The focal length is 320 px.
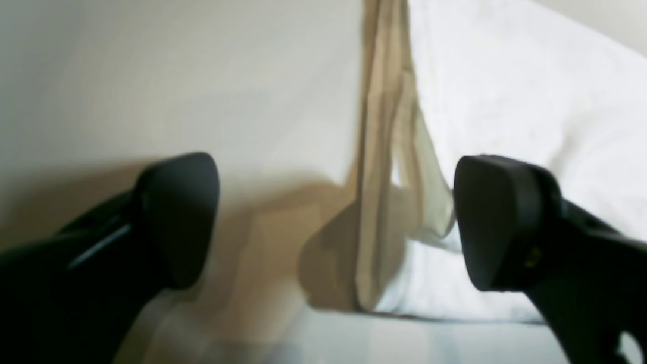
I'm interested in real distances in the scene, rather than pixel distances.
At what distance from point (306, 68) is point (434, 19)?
0.09 metres

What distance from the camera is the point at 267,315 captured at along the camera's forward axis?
123mm

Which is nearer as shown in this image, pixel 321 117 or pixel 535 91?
pixel 321 117

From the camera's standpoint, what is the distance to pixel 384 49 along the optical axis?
162 mm

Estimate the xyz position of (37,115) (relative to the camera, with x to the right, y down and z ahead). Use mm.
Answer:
(-94, -22, 112)

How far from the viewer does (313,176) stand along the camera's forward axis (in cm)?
14.0

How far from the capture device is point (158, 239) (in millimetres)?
71

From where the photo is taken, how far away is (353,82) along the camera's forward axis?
0.508 feet

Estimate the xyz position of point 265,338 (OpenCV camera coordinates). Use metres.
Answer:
(-0.022, 0.059, 0.121)

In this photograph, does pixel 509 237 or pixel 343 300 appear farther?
pixel 343 300

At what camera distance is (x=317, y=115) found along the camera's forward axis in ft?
0.48

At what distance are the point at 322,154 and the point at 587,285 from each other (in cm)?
10.4

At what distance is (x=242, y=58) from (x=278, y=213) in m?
0.07

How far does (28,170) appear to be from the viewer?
10.8 centimetres

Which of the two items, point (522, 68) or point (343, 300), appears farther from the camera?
point (522, 68)

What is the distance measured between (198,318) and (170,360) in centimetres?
1.5

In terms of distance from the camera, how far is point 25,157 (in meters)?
0.11

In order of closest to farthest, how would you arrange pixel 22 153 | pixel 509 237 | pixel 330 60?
pixel 509 237
pixel 22 153
pixel 330 60

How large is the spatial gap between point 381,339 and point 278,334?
0.04 metres

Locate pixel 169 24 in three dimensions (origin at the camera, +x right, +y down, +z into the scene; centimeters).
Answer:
(-6.0, -6.2, 13.2)

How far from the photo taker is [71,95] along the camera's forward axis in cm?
11.6

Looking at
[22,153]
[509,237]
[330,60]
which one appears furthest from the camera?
[330,60]

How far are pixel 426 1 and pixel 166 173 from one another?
0.17m
